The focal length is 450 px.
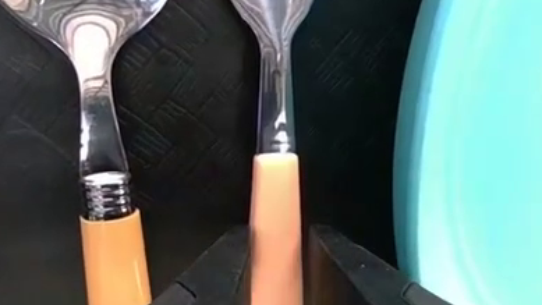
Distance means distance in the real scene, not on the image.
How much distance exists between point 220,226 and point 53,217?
39 mm

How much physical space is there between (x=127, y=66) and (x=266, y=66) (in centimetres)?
3.0

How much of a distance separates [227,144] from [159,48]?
0.027 metres

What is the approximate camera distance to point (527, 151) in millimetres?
127

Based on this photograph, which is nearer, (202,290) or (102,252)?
(202,290)

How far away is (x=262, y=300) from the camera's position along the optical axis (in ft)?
0.335

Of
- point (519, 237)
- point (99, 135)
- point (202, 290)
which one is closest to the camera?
point (202, 290)

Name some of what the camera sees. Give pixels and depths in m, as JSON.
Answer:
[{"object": "fork", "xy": [272, 123], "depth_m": 0.102}, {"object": "spoon", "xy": [91, 96], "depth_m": 0.091}]

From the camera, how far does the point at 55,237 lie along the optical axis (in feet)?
0.328

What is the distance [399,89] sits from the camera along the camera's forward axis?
114 millimetres

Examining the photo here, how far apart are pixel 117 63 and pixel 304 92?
0.043 meters

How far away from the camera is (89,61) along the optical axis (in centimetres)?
9.0

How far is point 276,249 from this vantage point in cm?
10.2

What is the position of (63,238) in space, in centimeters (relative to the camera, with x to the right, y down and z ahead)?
(-4.8, 2.0, 10.1)

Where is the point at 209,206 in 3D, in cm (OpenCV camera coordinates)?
(-1.5, 1.3, 10.9)

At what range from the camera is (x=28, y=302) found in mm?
101

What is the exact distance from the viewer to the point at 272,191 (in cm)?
10.1

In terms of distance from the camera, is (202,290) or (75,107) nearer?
(202,290)
